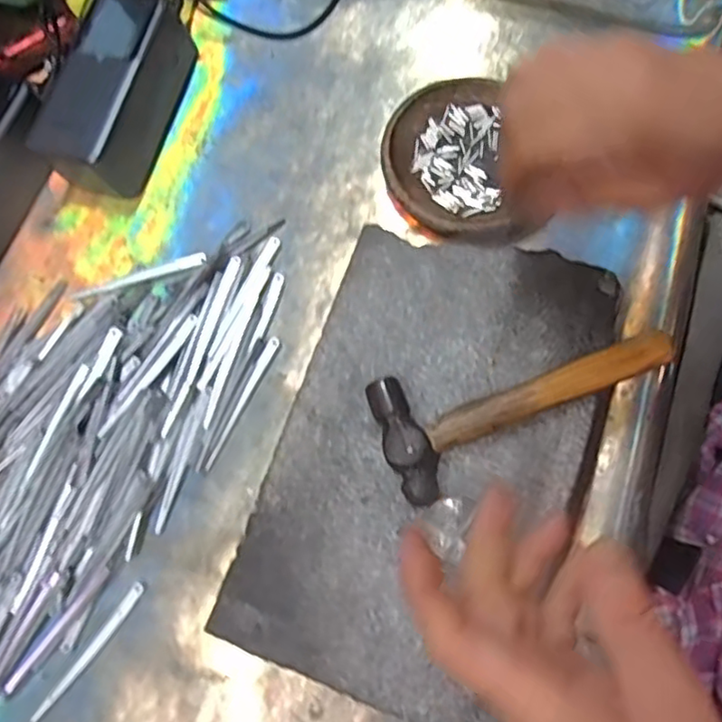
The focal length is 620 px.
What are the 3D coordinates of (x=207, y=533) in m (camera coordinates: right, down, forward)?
(-0.089, 0.102, 0.385)

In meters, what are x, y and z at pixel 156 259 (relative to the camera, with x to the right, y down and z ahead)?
(-0.134, -0.069, 0.432)

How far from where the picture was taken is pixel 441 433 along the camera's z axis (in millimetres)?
308

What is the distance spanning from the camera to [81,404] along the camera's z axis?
15.40 inches

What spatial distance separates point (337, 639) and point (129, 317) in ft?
0.79

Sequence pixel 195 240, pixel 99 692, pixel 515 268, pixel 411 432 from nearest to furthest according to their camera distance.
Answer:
1. pixel 411 432
2. pixel 515 268
3. pixel 99 692
4. pixel 195 240

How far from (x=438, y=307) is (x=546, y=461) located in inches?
3.98

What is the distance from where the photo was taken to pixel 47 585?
38.4cm

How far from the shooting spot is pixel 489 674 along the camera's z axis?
21.0 cm

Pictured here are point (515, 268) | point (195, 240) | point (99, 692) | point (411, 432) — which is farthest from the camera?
point (195, 240)

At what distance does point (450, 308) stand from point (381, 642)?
0.570 feet

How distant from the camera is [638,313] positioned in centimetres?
37.7

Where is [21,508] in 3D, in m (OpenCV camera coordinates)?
(-0.194, 0.085, 0.389)

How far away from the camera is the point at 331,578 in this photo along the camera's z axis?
1.032 ft

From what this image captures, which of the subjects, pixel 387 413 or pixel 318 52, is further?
pixel 318 52

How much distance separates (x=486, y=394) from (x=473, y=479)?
1.76 inches

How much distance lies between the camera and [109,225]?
1.463 ft

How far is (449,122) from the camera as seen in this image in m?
0.42

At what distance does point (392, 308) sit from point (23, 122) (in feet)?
0.94

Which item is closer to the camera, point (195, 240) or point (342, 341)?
point (342, 341)

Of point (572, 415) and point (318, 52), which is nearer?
point (572, 415)

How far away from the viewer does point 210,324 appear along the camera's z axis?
1.340 ft

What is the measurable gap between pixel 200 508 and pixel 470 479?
0.17 m
